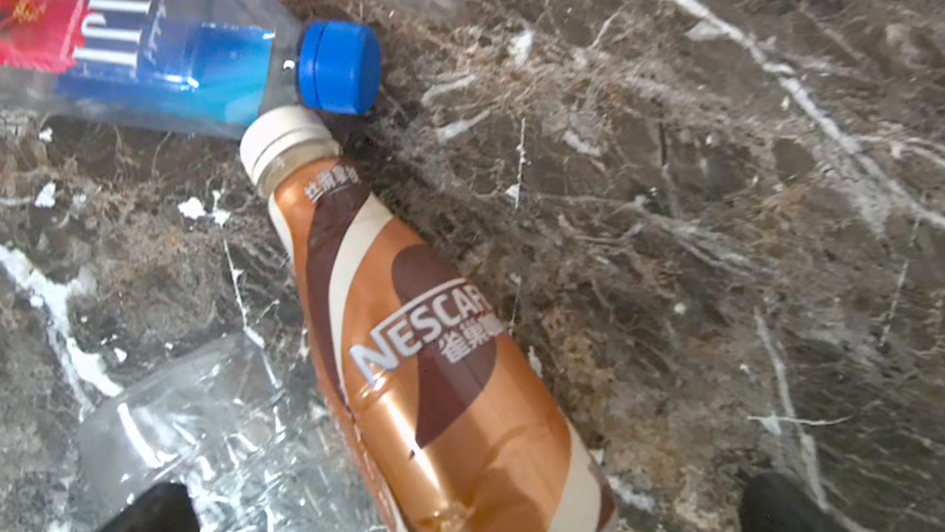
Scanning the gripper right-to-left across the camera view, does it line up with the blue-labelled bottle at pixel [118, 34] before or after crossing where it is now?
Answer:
After.
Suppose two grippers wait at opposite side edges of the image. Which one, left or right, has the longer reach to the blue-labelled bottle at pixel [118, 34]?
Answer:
Right.
